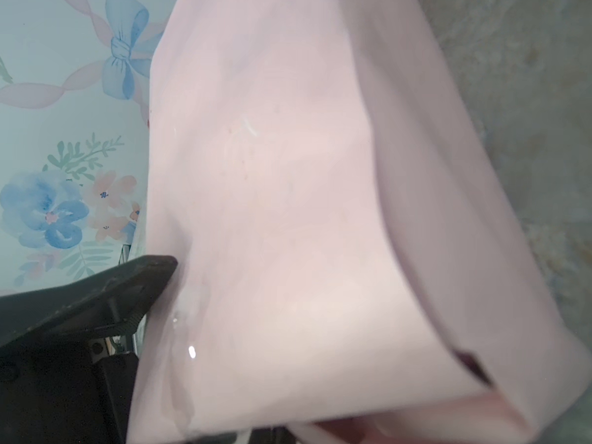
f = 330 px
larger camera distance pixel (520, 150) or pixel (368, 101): Pixel (520, 150).
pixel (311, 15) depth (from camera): 65 mm.
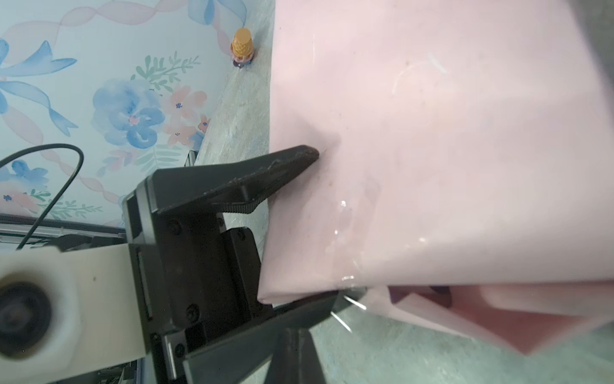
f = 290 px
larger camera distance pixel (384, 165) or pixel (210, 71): Pixel (210, 71).
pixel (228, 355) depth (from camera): 116 mm.
